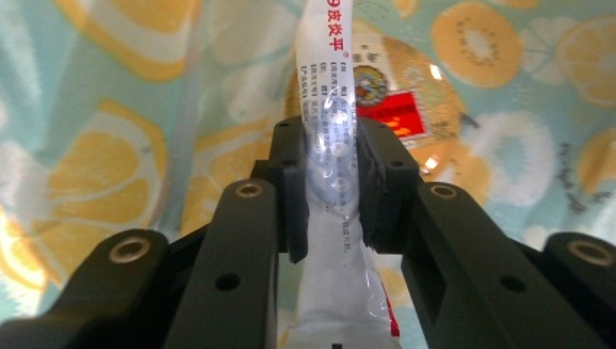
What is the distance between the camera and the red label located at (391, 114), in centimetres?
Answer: 12.3
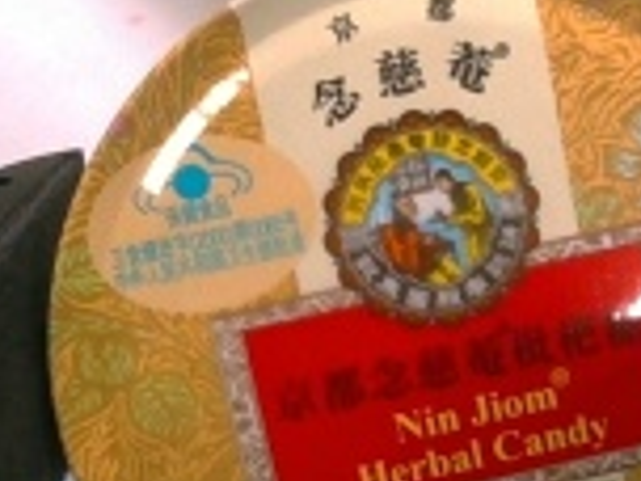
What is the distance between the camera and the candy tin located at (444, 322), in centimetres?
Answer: 8.0
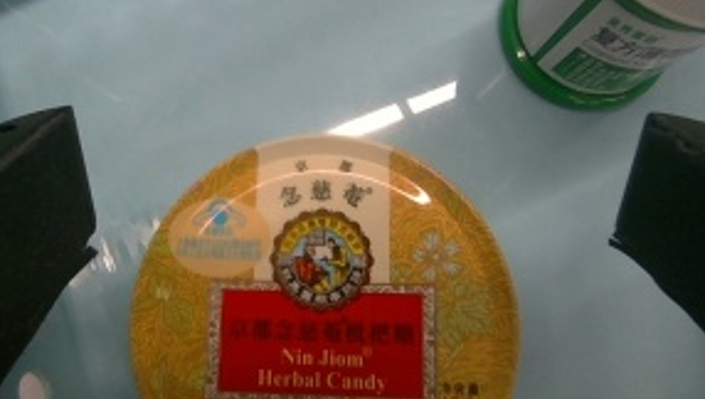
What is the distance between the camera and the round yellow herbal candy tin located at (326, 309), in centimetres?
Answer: 9.6
